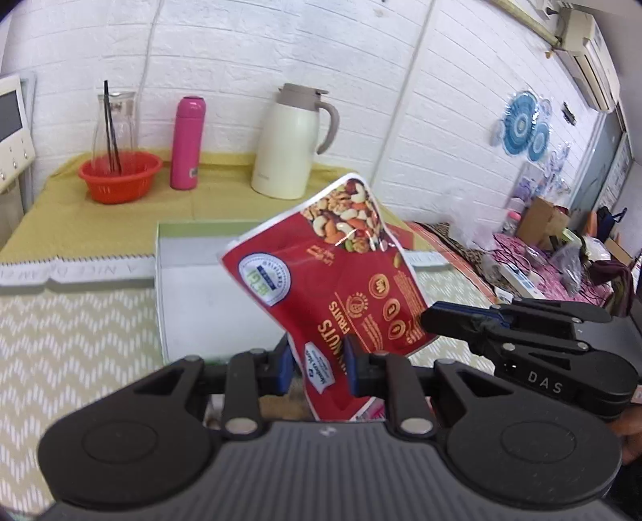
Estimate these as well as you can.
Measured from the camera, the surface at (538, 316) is 17.6 centimeters away.
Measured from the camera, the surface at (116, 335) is 24.9 centimeters away.
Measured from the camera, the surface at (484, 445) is 4.8 centimeters away.
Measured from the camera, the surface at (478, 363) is 37.4 centimeters away.
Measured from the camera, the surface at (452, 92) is 78.8 centimeters away.
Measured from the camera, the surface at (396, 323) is 18.1 centimeters away.
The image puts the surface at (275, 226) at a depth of 14.3 centimeters.
